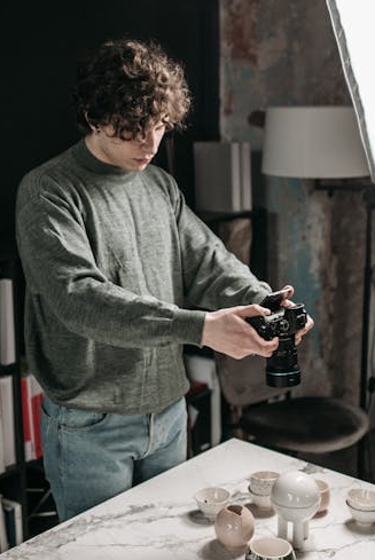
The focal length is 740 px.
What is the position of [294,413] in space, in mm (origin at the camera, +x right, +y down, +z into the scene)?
(424, 531, 2952)

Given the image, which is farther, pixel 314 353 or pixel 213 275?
pixel 314 353

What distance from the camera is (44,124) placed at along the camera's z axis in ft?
9.55

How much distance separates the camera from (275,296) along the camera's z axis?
1.61 meters

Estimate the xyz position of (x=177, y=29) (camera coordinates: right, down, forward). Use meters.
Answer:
(-0.05, -1.18, 3.43)

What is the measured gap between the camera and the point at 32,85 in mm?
2843

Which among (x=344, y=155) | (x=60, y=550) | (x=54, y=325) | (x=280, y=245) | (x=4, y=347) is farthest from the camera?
(x=280, y=245)

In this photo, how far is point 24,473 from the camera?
8.67ft

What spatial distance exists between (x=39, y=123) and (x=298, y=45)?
4.38ft

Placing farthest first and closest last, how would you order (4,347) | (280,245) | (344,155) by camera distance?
(280,245)
(344,155)
(4,347)

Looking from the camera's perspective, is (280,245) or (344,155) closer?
(344,155)

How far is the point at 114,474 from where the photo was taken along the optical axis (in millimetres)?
1770

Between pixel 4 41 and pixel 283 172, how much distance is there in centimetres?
122

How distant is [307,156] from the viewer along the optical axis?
3.02m

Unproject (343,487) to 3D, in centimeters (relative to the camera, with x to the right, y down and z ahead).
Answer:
(36, 48, 173)

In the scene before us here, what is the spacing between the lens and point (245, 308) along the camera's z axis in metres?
1.56

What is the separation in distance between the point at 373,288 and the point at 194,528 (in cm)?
259

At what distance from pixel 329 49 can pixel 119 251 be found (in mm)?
2067

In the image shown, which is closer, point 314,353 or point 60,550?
point 60,550

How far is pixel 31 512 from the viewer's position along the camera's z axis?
2.91 metres

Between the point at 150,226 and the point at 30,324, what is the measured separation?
383 mm

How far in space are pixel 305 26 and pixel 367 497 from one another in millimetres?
2484

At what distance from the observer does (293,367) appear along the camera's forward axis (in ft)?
5.15
